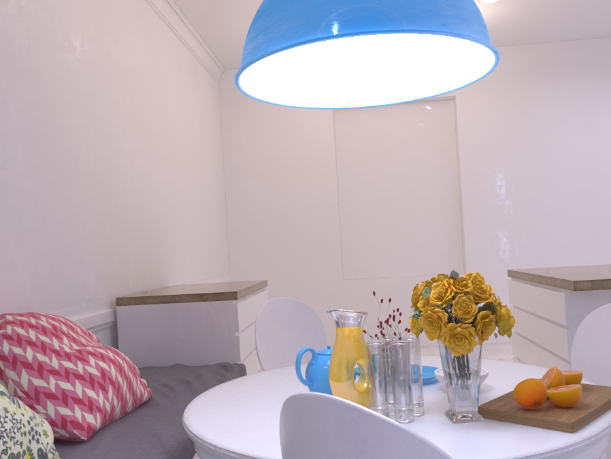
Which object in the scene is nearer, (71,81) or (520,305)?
(71,81)

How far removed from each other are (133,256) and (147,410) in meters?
1.52

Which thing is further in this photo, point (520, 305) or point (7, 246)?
point (520, 305)

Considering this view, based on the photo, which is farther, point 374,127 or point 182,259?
point 374,127

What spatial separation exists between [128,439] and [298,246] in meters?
4.31

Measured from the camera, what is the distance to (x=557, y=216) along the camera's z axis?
5.92 metres

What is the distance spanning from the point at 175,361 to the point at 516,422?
7.13 ft

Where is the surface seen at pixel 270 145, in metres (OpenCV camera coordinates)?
(-0.36, -0.86, 6.19)

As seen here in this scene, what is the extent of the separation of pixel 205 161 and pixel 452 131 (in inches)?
99.8

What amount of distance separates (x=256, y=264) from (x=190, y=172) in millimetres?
1521

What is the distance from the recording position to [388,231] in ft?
20.3

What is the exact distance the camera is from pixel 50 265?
2.64m

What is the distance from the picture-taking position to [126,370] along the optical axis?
2.14 metres

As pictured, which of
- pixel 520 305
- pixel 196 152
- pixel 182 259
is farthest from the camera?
pixel 196 152

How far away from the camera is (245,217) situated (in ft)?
20.3

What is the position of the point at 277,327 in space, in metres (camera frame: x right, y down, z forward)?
(-0.12, 0.42, 2.56)

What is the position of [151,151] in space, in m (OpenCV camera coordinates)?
(-1.03, -0.52, 4.04)

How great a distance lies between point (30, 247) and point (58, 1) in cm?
121

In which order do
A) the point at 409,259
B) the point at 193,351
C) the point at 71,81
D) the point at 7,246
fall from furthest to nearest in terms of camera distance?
the point at 409,259, the point at 193,351, the point at 71,81, the point at 7,246

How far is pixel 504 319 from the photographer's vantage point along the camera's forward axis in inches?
55.4

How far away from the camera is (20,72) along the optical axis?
8.19ft

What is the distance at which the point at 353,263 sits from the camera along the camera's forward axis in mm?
6221

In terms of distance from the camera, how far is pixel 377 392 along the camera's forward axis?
4.64 ft
